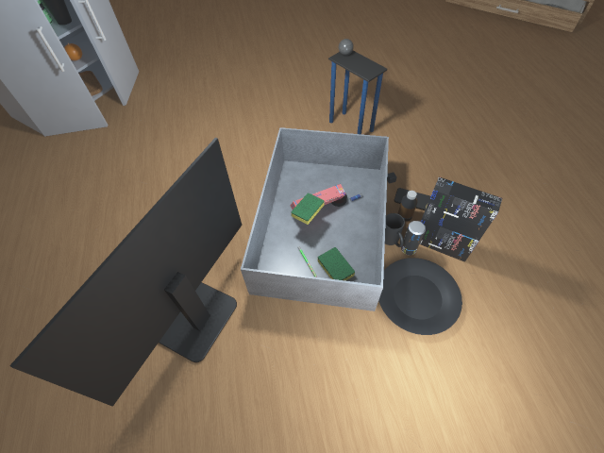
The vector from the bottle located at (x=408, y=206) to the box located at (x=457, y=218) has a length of 0.2 metres.
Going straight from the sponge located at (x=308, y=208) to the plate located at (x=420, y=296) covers 0.5 metres.
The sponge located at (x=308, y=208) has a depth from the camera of 1.2 metres.
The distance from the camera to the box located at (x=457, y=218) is 1.1 metres.
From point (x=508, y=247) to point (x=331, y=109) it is 0.9 metres.
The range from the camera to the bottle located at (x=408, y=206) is 1.3 metres.
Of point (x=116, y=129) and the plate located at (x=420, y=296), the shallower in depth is the plate located at (x=420, y=296).
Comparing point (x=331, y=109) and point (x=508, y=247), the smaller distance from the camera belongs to point (x=508, y=247).
